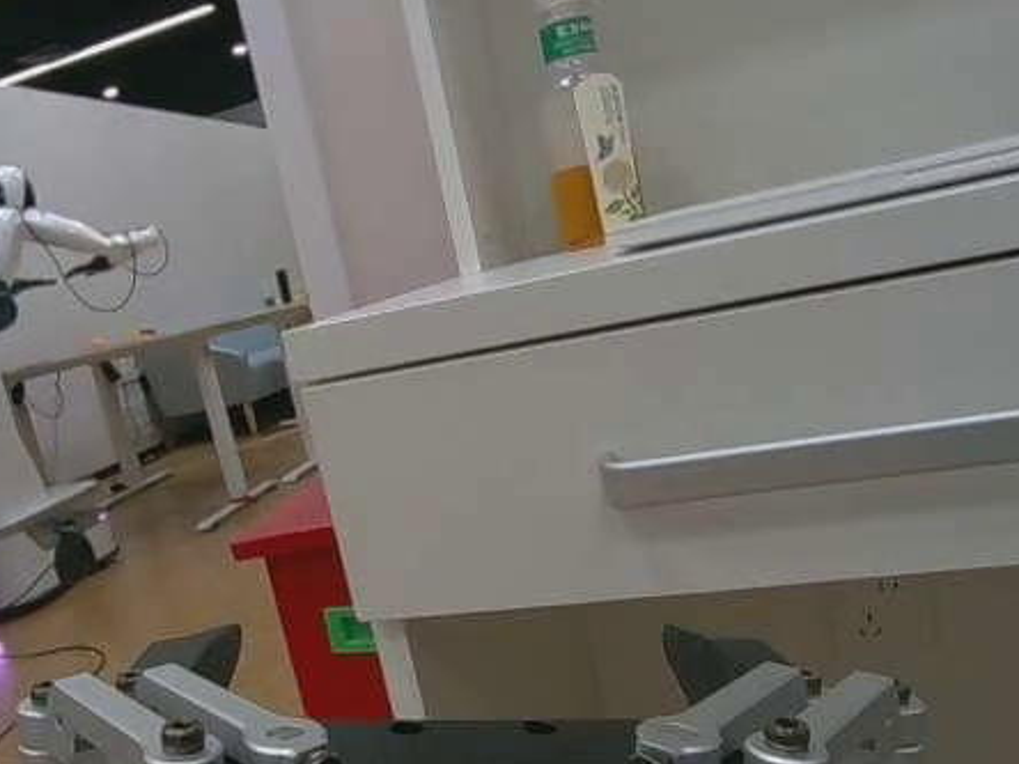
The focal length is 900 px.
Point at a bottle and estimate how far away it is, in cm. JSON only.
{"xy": [584, 113], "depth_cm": 67.1}
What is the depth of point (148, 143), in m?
5.650
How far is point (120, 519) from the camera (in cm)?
373.5
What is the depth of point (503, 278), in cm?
45.7
